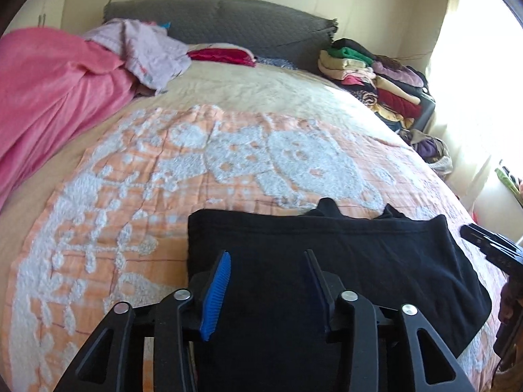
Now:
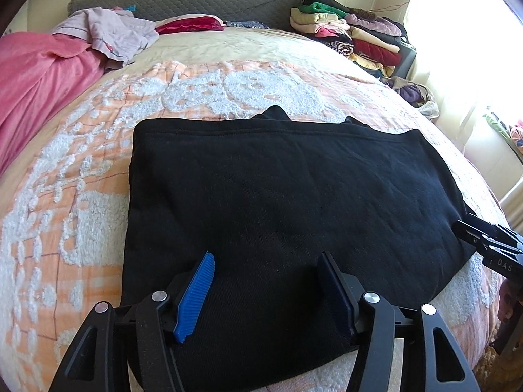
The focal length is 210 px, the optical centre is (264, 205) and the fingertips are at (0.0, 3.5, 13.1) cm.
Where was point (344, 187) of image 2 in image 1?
[384, 296]
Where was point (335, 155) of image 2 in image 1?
[378, 258]
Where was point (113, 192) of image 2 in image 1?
[165, 283]
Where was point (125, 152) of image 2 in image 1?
[172, 230]
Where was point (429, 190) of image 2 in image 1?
[446, 286]
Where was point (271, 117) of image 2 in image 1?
[326, 213]
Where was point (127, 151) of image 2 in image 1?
[175, 230]
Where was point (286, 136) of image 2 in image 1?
[340, 238]
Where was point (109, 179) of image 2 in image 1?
[157, 264]
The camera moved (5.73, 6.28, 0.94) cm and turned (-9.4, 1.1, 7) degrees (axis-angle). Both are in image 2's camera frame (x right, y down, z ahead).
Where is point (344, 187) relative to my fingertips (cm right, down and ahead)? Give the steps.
Match in image 1: (384, 296)
Lens distortion: too large to triangulate
Depth by eye ≈ 17.3 cm
Right of the camera ≈ 7.0 cm
Down from the camera ≈ -1.6 cm
Offset = (right, down, depth) - fingertips = (7.0, -1.6, 17.3) - (0.0, 3.5, 13.1) = (7.0, -5.1, 4.2) cm
Between the fingers? no
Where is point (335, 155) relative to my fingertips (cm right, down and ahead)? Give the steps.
Match in image 1: (378, 258)
Lens distortion: too large to triangulate
Depth by eye ≈ 20.4 cm
Right of the camera ≈ 7.4 cm
Down from the camera ≈ -5.2 cm
Offset = (right, down, depth) - fingertips = (7.4, -5.2, 20.4) - (0.0, 3.5, 13.1) = (7.4, -8.7, 7.3) cm
Between the fingers? no
